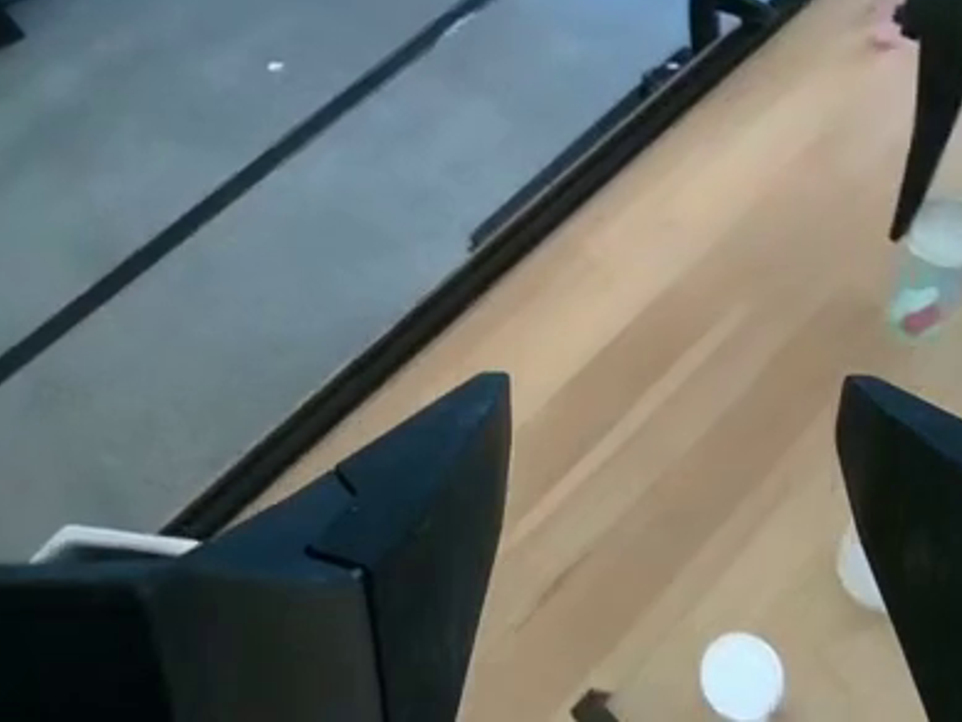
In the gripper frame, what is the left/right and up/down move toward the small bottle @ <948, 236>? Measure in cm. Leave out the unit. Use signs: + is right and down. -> (+10.5, +2.1)
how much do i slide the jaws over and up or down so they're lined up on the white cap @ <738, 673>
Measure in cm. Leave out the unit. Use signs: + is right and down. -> (+3.3, +14.9)
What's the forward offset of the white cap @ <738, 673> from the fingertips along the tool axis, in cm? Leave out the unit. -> 10.1
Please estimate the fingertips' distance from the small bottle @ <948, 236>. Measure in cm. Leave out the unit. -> 19.3
